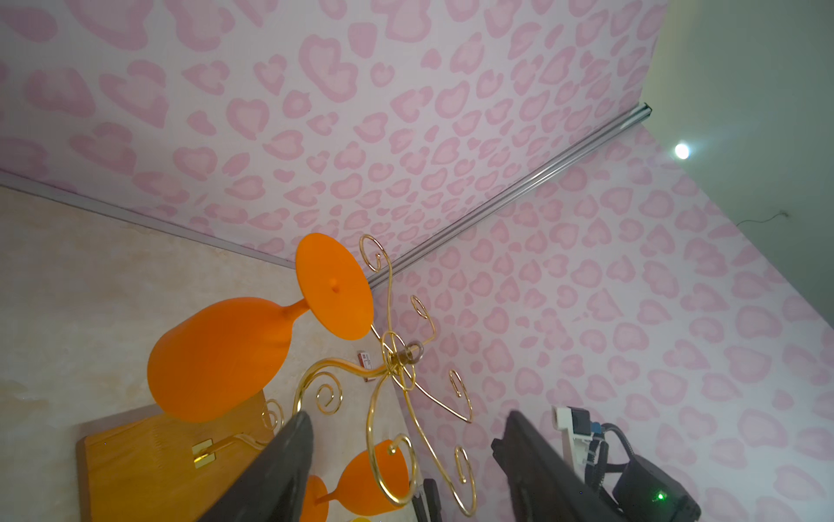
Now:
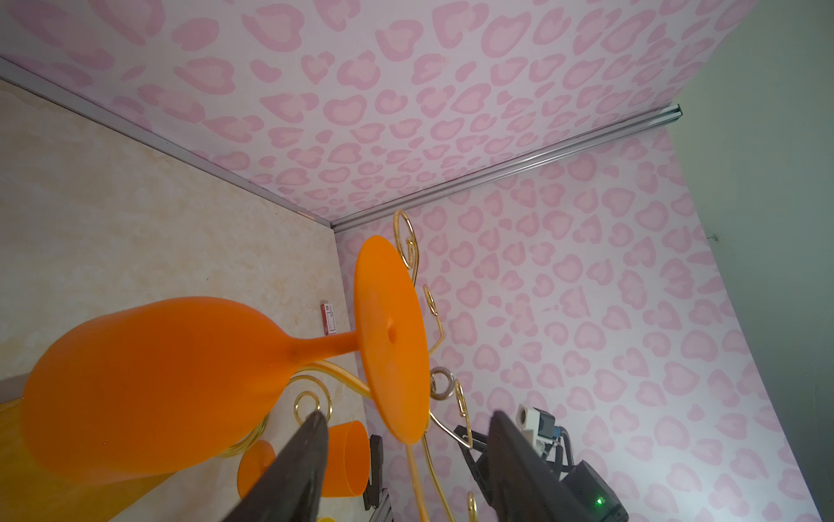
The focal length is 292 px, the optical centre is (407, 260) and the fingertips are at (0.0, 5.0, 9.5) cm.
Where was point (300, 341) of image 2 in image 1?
[287, 307]
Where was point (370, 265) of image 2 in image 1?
[309, 248]
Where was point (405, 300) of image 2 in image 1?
[348, 269]
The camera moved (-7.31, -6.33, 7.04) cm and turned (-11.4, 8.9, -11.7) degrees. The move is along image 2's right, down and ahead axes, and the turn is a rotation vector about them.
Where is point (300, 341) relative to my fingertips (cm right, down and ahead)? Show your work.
In image 1: (287, 307)
Lens distortion: small
With the camera's turn undone = (287, 307) rotated by (11.4, -8.9, 11.7) degrees = (229, 218)
Parallax in y = 218 − 341 = -123 px
Pixels from centre = 218 − 260 = -42 px
Depth = (focal length × move down − pixels from centre × move ahead) ÷ parallax = (292 × (-6.33) − (-42) × 7.04) ÷ (-123) = (-1848.36 − (-295.68)) ÷ (-123) = -1552.68 ÷ (-123) = 12.6 cm
Right of the camera ≈ -4.6 cm
Down from the camera ≈ 3.3 cm
Offset = (right, down, depth) − fingertips = (-4.6, 3.3, 12.6) − (0.0, 5.0, 9.5) = (-4.6, -1.7, 3.1) cm
Would closing now pinch that exact spot? no
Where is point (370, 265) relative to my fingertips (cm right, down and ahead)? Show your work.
In image 1: (309, 248)
Lens distortion: small
With the camera's turn undone = (309, 248) rotated by (11.4, -8.9, 11.7) degrees = (262, 159)
Parallax in x = 262 − 370 = -108 px
Pixels from centre = 262 − 407 = -145 px
Depth = (focal length × move right − pixels from centre × move ahead) ÷ parallax = (292 × (-7.31) − (-145) × 7.04) ÷ (-108) = (-2134.52 − (-1020.8)) ÷ (-108) = -1113.72 ÷ (-108) = 10.3 cm
Right of the camera = (x − centre x) × depth ÷ focal length = (370 − 407) × 10.3 ÷ 292 = -1.3 cm
Down from the camera = (y − centre y) × depth ÷ focal length = (265 − 260) × 10.3 ÷ 292 = 0.2 cm
Offset = (right, down, depth) − fingertips = (-1.3, 0.2, 10.3) − (0.0, 5.0, 9.5) = (-1.3, -4.8, 0.8) cm
Would closing now pinch that exact spot? no
